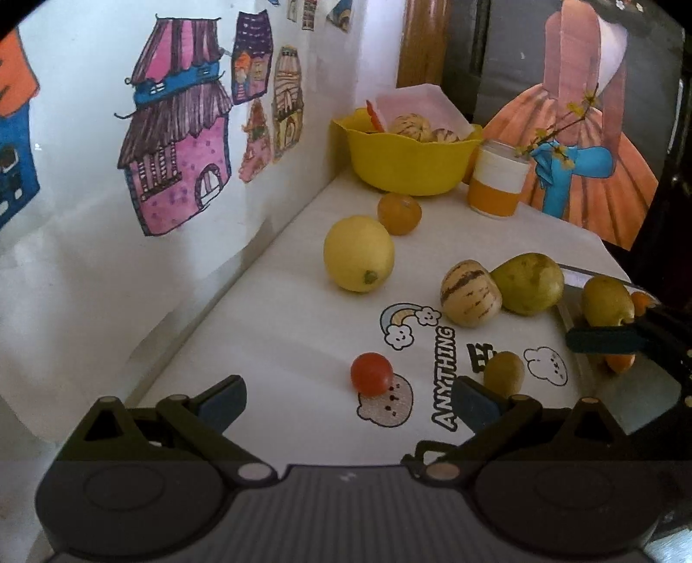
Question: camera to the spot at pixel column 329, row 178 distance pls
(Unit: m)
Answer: About 0.435 m.

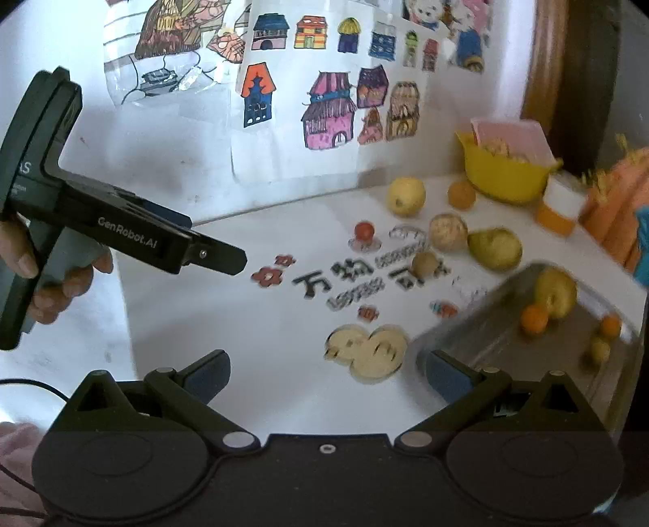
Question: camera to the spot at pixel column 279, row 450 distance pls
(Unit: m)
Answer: About 0.053 m.

